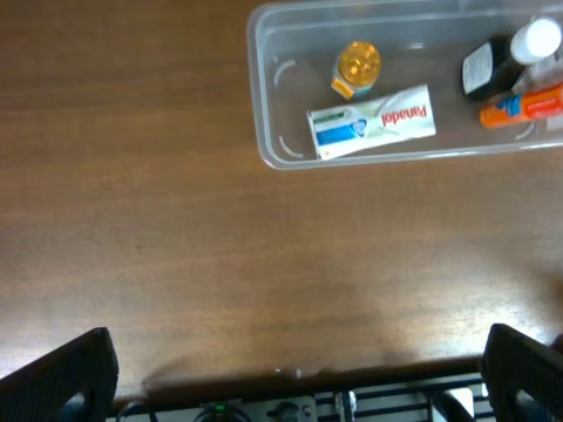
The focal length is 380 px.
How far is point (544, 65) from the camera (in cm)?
31.7
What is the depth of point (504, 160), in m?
0.420
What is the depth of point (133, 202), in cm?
39.8
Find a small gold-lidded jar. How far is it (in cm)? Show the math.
Location: (358, 62)
Edges: (344, 95), (369, 43)
Span in pixels = √((369 − 344)² + (95 − 43)²) = 58 px
Real span ≈ 5.2 cm
Depth = focal length × real span / span in pixels = 380 × 5.2 / 58 = 34.1 cm
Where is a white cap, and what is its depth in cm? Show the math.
Location: (535, 41)
Edges: (527, 24), (544, 57)
Span in pixels = √((544 − 527)² + (57 − 24)²) = 37 px
Real span ≈ 2.9 cm
Depth = focal length × real span / span in pixels = 380 × 2.9 / 37 = 29.8 cm
